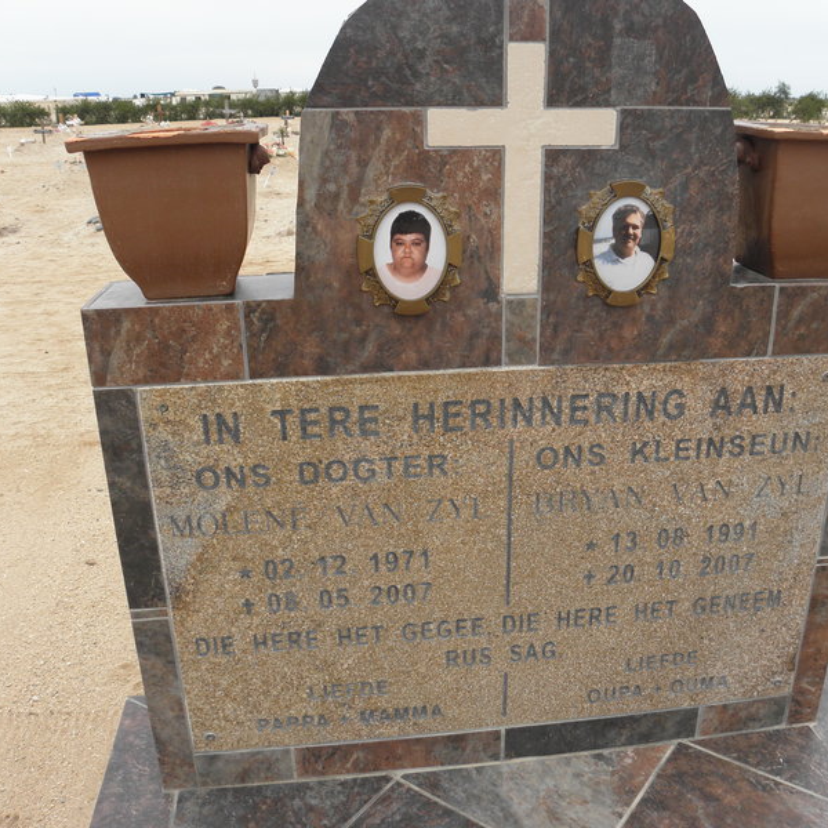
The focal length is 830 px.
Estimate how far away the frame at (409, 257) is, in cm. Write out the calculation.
Opposite edges: (409, 184), (409, 315)
Real span ≈ 16.4 cm
Apparent span = 315 - 184 = 131 px
Distance = focal length · real span / apparent span = 830 · 16.4 / 131 = 103.9 cm
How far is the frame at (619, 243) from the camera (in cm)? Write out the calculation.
Opposite edges: (625, 180), (625, 307)
Real span ≈ 16.4 cm
Apparent span = 307 - 180 = 127 px
Distance = focal length · real span / apparent span = 830 · 16.4 / 127 = 107.2 cm
